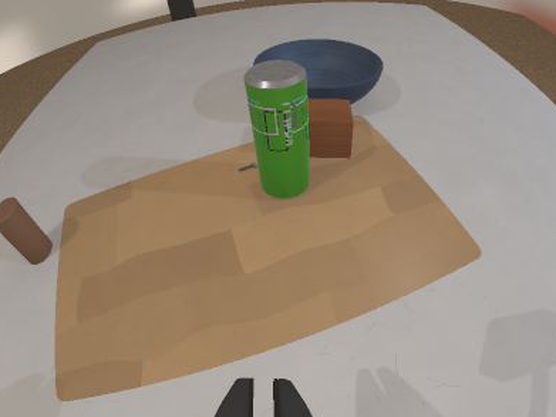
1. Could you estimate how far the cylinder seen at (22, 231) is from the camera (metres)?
About 0.275 metres from the camera.
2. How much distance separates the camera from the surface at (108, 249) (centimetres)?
I'd say 31.6 centimetres.
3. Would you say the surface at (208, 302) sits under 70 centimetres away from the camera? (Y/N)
Y.
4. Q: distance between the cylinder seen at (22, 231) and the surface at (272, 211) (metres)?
Estimated: 0.271 metres.
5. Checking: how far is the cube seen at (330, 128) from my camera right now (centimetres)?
It's 35.5 centimetres away.
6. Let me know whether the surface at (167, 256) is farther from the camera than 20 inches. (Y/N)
N.
